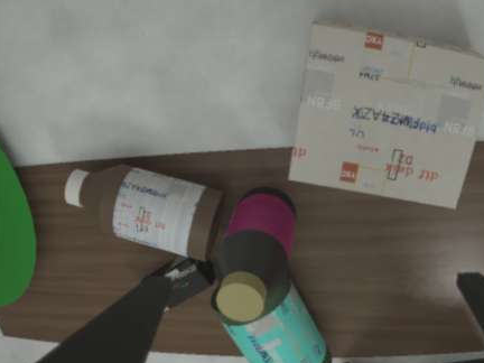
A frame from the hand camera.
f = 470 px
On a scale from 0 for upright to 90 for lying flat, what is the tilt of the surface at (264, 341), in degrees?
82

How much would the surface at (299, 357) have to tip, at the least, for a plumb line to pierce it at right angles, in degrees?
37

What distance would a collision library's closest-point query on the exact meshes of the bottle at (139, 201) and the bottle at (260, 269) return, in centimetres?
1.1

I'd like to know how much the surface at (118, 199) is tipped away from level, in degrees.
30

